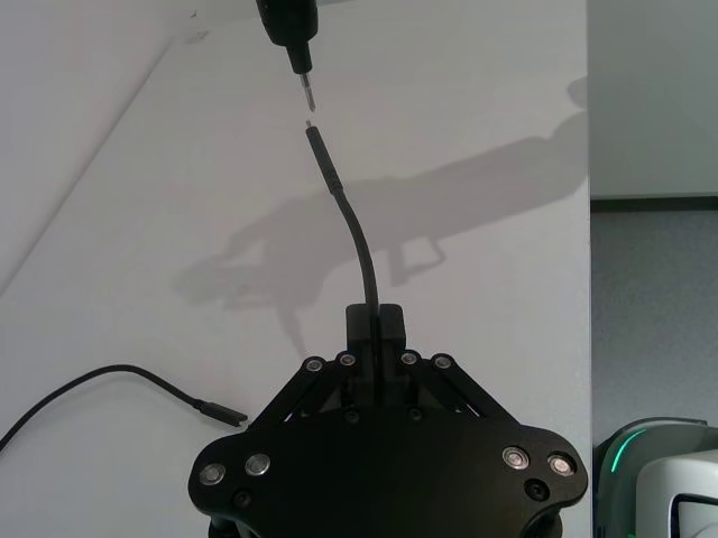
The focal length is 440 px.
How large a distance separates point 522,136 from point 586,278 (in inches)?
5.67

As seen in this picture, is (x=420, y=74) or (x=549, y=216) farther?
(x=420, y=74)

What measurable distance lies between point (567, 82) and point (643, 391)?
2.746 ft

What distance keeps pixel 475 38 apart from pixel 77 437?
507 mm

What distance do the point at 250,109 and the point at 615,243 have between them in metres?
1.090

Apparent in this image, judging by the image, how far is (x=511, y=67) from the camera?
421 mm

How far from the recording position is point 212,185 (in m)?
0.412

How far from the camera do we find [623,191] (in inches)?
46.58

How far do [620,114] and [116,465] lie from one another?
1.163 m

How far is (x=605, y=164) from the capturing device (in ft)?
3.698

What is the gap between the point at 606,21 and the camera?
0.867 metres

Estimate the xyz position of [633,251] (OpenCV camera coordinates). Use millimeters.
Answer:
(735, -51, 1168)

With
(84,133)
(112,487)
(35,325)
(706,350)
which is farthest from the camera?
(706,350)

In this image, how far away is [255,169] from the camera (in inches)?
16.25

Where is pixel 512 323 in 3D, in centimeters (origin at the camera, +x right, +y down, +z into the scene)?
(9.7, 3.3, 27.6)

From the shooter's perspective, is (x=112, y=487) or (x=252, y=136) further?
(x=252, y=136)

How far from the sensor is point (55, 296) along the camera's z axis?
37.0 cm

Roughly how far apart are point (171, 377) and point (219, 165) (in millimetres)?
216

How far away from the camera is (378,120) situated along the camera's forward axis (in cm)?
41.5

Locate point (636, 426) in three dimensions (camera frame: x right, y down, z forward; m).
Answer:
(0.570, 0.318, 0.893)

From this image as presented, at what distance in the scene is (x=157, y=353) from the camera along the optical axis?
0.315 meters

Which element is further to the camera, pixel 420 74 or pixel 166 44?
pixel 166 44

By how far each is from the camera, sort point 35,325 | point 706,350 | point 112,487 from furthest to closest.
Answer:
point 706,350, point 35,325, point 112,487
